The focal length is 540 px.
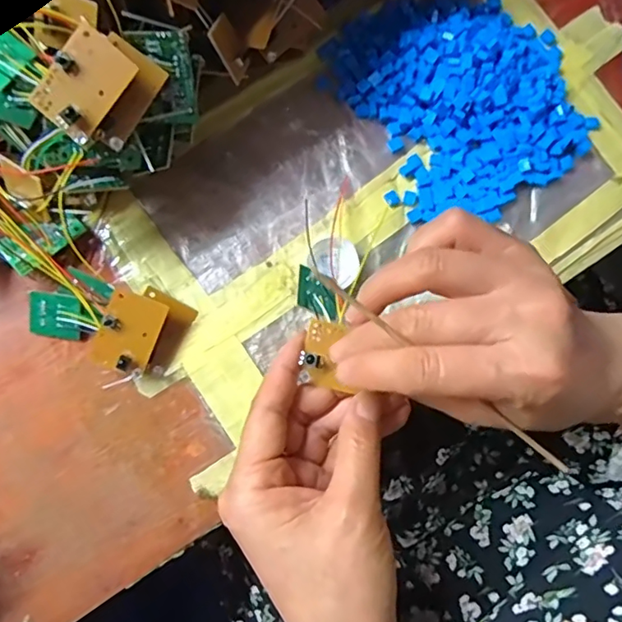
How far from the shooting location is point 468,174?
1.064 ft

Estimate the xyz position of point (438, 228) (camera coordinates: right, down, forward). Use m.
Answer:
(0.052, -0.034, 0.221)

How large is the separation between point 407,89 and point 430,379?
201 mm

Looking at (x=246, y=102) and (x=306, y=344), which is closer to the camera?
(x=306, y=344)

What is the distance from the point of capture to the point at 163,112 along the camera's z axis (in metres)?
0.280

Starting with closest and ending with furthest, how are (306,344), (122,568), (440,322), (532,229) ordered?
1. (440,322)
2. (306,344)
3. (122,568)
4. (532,229)

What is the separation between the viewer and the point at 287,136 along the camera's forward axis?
33.2 cm

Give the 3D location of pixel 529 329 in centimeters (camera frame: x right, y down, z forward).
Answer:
(7.9, 0.7, 19.8)

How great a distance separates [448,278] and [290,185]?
0.149 m

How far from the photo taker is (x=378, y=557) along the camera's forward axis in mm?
209

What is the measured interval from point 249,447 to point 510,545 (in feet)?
0.517

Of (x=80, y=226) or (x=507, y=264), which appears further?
(x=80, y=226)

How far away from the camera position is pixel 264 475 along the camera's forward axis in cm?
22.5

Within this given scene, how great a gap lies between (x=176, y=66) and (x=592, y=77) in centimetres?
25.7

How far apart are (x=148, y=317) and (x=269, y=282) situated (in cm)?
7.1

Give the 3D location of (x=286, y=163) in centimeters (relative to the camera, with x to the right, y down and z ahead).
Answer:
(-1.5, -8.9, 32.9)

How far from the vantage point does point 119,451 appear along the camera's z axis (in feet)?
0.989

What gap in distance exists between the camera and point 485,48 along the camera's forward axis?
31.9 centimetres

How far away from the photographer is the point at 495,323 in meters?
0.203

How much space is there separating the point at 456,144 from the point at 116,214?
20.7 centimetres

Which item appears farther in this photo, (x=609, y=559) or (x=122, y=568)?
(x=122, y=568)

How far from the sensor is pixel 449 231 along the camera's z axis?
0.218m

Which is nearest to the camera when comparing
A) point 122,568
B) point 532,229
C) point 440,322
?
point 440,322
